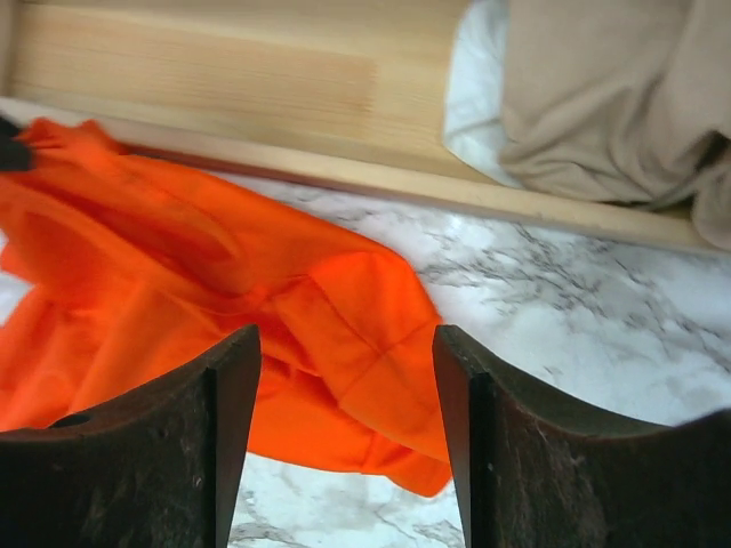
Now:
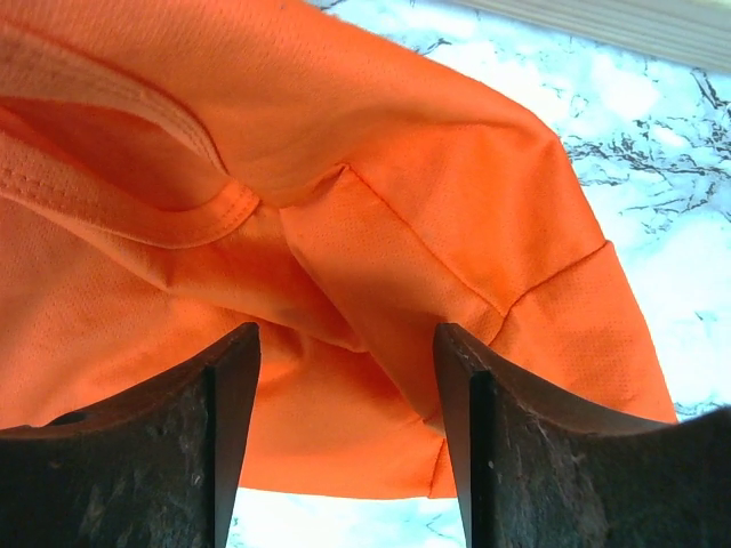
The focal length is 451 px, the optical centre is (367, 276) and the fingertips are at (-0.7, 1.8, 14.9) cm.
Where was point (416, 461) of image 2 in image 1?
[353, 448]
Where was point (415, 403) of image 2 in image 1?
[347, 409]
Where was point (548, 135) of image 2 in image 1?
[407, 262]
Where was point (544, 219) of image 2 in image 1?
[402, 304]
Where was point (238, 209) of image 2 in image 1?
[259, 297]
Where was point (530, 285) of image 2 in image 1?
[398, 340]
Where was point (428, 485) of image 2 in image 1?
[361, 464]
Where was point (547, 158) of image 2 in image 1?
[406, 273]
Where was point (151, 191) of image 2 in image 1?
[218, 285]
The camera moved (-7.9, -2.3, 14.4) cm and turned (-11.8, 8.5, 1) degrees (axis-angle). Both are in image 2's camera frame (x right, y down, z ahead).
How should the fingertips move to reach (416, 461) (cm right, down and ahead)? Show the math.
Match in image 1: (353, 448)
Lens distortion: small
With the camera's turn undone = (353, 448) rotated by (11.8, -8.5, -1) degrees = (290, 350)
Parallax in x = 290 − 416 = -126 px
Pixels from centre = 290 − 367 = -77 px
Depth = (focal length × move right − pixels from centre × move ahead) ÷ parallax = (451 × (-7.9) − (-77) × 14.4) ÷ (-126) = (-3562.9 − (-1108.8)) ÷ (-126) = -2454.1 ÷ (-126) = 19.5 cm
Right of the camera = (x − centre x) × depth ÷ focal length = (416 − 367) × 19.5 ÷ 451 = 2.1 cm
Down from the camera = (y − centre y) × depth ÷ focal length = (461 − 276) × 19.5 ÷ 451 = 8.0 cm
From the fingertips = (right, down, depth) − fingertips = (2.1, 8.0, 19.5) − (-0.7, 1.8, 14.9) = (2.8, 6.2, 4.6) cm
Between the fingers? no
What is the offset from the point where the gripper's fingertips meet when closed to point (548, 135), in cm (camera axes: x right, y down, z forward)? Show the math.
Match in image 1: (407, 262)
Lens distortion: small
With the camera's turn undone = (407, 262) rotated by (11.8, -8.5, -1) degrees = (339, 167)
Parallax in x = 339 − 548 = -209 px
Pixels from centre = 339 − 367 = -28 px
Depth = (focal length × move right − pixels from centre × move ahead) ÷ parallax = (451 × (-7.9) − (-28) × 14.4) ÷ (-209) = (-3562.9 − (-403.2)) ÷ (-209) = -3159.7 ÷ (-209) = 15.1 cm
Right of the camera = (x − centre x) × depth ÷ focal length = (548 − 367) × 15.1 ÷ 451 = 6.1 cm
Down from the camera = (y − centre y) × depth ÷ focal length = (135 − 276) × 15.1 ÷ 451 = -4.7 cm
From the fingertips = (right, down, depth) − fingertips = (6.1, -4.7, 15.1) − (-0.7, 1.8, 14.9) = (6.8, -6.5, 0.2) cm
Between the fingers? no
